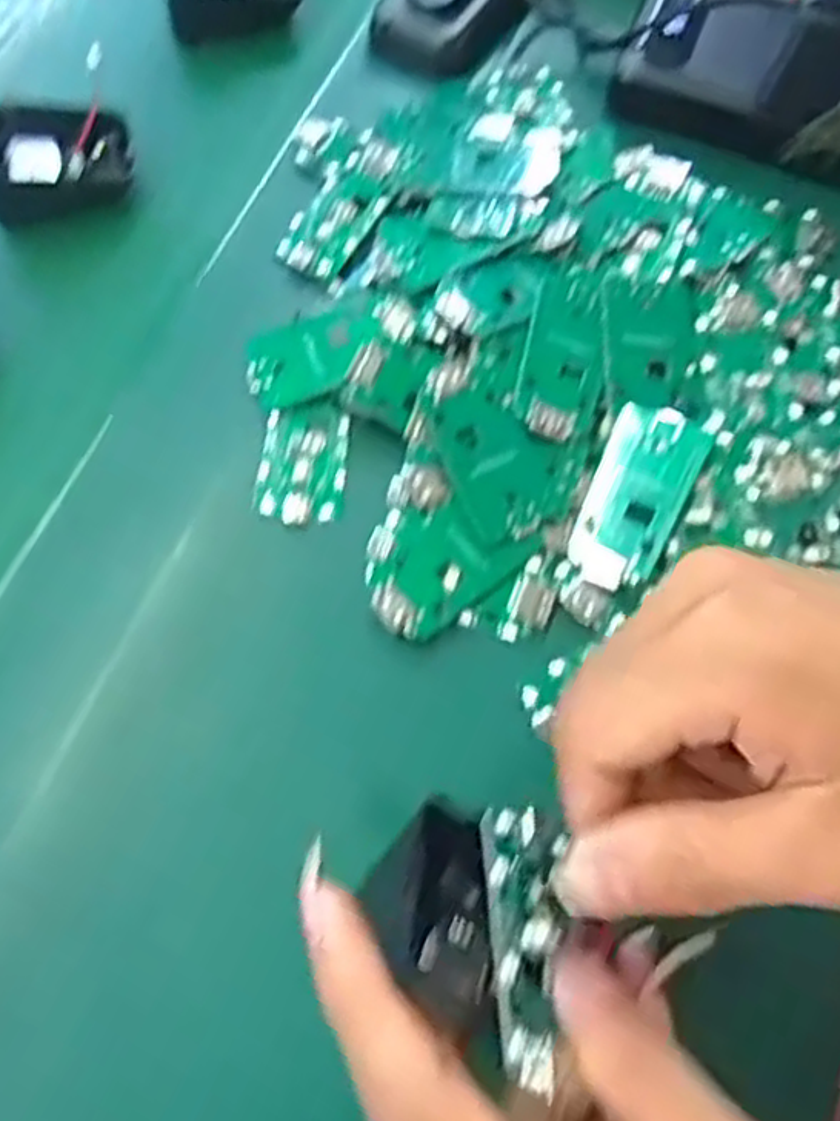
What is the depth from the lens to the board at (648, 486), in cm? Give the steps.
Edges: (675, 409), (595, 588)
Physical size across the line of sight ≈ 6.8 cm
Size in pixels = √((675 − 595)² + (588 − 409)²) = 196 px
Focal length ≈ 980 px
Distance = focal length × physical size ÷ size in pixels = 980 × 6.8 ÷ 196 = 34.0 cm
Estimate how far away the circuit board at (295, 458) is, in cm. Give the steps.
Edges: (302, 406), (301, 528)
Physical size across the line of sight ≈ 4.5 cm
Size in pixels = √((302 − 301)² + (528 − 406)²) = 122 px
Distance = focal length × physical size ÷ size in pixels = 980 × 4.5 ÷ 122 = 36.1 cm
